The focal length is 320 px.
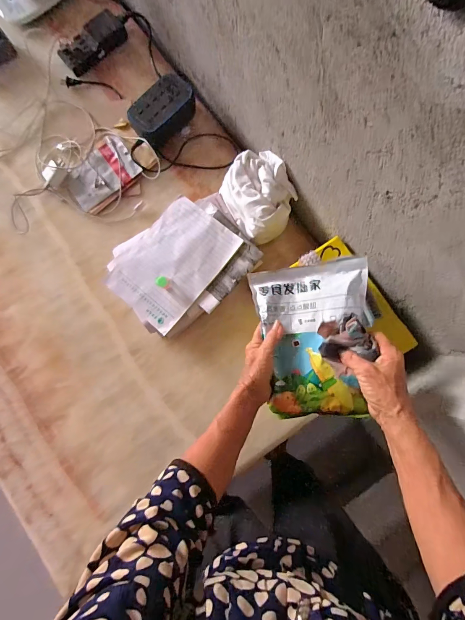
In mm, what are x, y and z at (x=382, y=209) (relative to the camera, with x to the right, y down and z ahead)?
(218, -146, 459)

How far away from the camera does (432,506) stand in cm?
31.4

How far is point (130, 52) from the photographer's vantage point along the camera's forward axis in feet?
2.55

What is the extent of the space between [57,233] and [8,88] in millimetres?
399

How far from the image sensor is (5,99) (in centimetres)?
78.1

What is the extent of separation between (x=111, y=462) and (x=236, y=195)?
2.057 feet

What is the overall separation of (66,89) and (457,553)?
3.611ft

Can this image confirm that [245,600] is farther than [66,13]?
No

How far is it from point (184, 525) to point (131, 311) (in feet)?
1.58

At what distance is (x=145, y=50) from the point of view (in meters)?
0.78

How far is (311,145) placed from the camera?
51.4 cm

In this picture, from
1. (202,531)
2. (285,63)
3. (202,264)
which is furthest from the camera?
(202,264)

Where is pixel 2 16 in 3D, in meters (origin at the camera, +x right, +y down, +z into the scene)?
(-0.598, -0.763, 0.820)

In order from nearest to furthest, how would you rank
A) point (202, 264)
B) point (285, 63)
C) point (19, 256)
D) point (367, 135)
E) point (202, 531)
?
point (202, 531)
point (367, 135)
point (285, 63)
point (202, 264)
point (19, 256)

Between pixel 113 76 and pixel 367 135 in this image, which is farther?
pixel 113 76

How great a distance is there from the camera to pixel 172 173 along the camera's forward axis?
2.444 ft

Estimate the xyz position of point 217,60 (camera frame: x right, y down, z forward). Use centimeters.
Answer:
(-2.9, -48.0, 60.6)

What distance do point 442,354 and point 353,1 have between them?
50.9 cm

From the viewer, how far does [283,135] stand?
0.57 meters

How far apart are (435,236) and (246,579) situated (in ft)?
1.42

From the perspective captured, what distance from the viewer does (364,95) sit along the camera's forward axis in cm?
36.1

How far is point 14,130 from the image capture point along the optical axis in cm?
77.3

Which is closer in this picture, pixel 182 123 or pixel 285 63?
pixel 285 63
